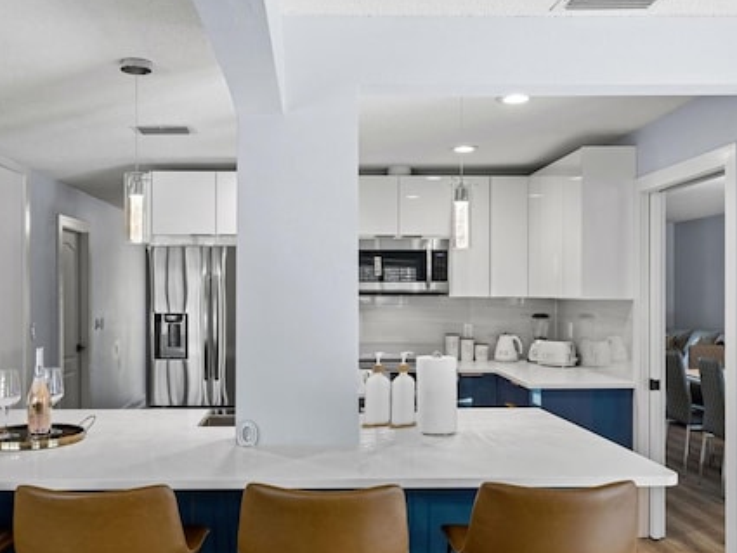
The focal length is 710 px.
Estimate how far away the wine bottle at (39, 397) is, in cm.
258.2
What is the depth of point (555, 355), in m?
5.084
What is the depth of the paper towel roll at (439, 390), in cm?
266.2
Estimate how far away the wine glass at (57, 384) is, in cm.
262.5
